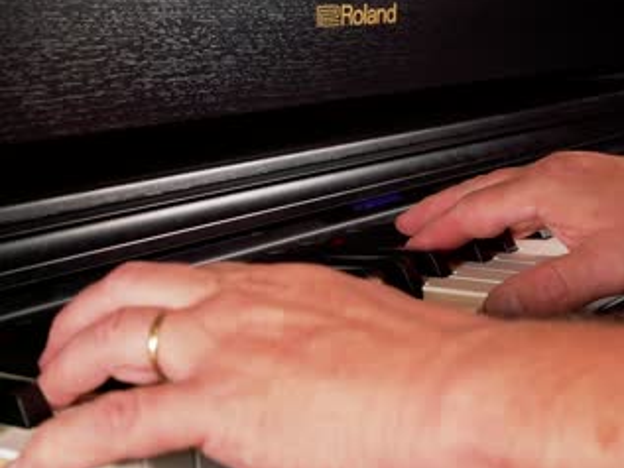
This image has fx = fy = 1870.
i need the depth for the roland logo at (x=355, y=16)
Answer: approximately 45.1 inches
Would you say the black piano key at (x=382, y=270) lies more than 20 inches from where the camera is? Yes or no?
Answer: yes
How distant is the black piano key at (x=382, y=270) from the roland logo at (x=355, y=16)?
Answer: approximately 9.2 inches
